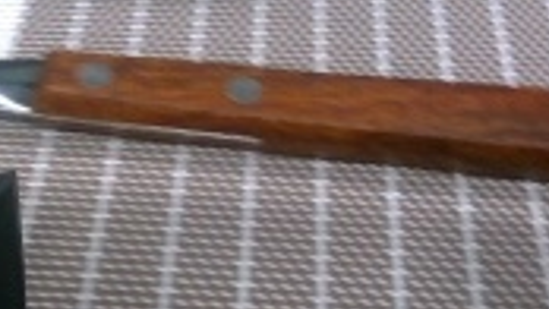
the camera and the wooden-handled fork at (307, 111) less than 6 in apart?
yes
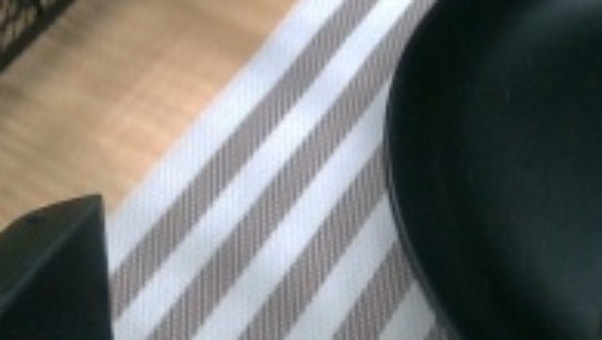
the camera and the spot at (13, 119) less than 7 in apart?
no
